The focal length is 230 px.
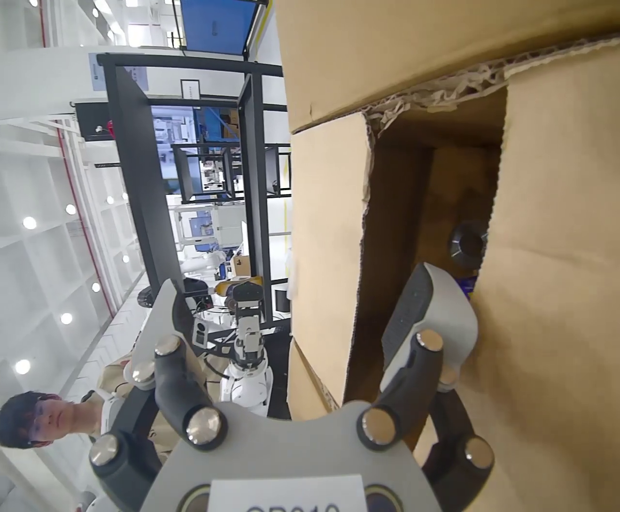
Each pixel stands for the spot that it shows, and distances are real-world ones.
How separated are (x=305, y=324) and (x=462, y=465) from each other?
0.199 meters

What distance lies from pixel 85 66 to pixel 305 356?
445.8 cm

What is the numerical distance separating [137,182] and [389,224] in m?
0.621

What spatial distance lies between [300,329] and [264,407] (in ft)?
1.159

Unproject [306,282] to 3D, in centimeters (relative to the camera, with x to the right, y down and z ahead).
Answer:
(0.3, 2.6, 23.1)

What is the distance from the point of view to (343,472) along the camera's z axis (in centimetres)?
5.5

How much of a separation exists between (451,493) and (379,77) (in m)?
0.148

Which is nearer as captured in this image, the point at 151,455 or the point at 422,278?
the point at 151,455

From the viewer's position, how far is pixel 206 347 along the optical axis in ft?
1.386

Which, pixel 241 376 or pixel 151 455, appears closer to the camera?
pixel 151 455

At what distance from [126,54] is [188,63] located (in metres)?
0.123

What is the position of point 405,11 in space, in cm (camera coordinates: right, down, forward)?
(3.7, -8.9, 7.6)

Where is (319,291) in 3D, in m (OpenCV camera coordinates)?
(0.014, 0.031, 0.206)

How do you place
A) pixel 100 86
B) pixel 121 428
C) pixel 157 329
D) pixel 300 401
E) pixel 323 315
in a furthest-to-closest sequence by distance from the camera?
1. pixel 100 86
2. pixel 300 401
3. pixel 323 315
4. pixel 157 329
5. pixel 121 428

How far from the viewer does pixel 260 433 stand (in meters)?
0.060

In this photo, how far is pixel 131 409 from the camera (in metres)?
0.072

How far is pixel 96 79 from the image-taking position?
275.2 cm

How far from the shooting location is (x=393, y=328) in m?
0.098

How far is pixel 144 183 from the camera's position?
2.057 feet

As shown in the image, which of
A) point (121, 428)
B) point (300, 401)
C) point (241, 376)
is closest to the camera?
point (121, 428)

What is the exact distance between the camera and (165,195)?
0.830 meters

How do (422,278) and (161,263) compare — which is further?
(161,263)

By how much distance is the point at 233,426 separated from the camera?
0.061m
